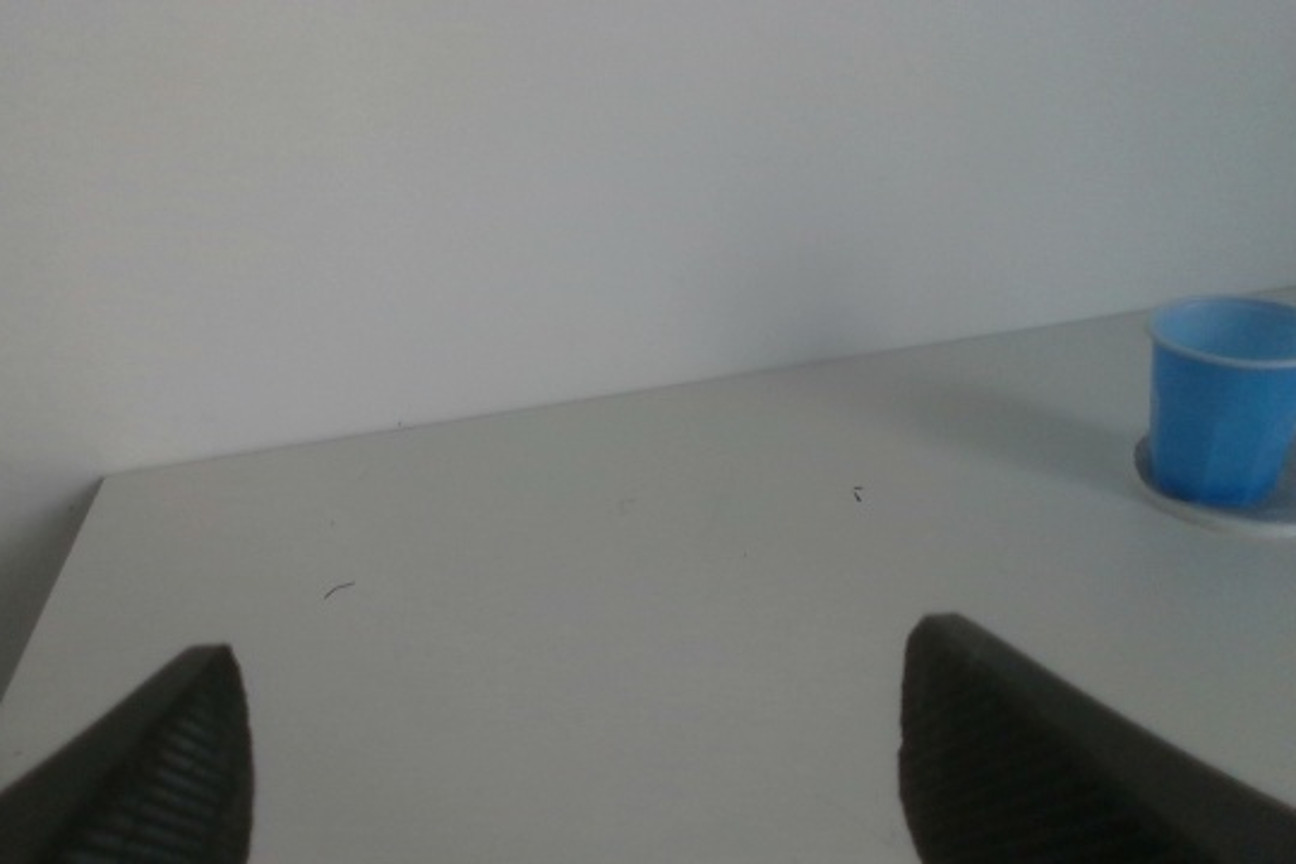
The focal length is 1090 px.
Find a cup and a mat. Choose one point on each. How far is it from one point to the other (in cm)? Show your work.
Cup: at (1225, 397), depth: about 46.9 cm
Mat: at (1292, 502), depth: about 50.3 cm
Offset in the image plane: about 7.1 cm
Depth offset = 50.3 - 46.9 = 3.4 cm
Total distance = sqrt(offset in the image plane^2 + depth offset^2) = sqrt(7.1^2 + 3.4^2) = 7.9 cm
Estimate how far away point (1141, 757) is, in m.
0.085
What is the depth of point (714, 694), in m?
0.436
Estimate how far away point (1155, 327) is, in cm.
50.3
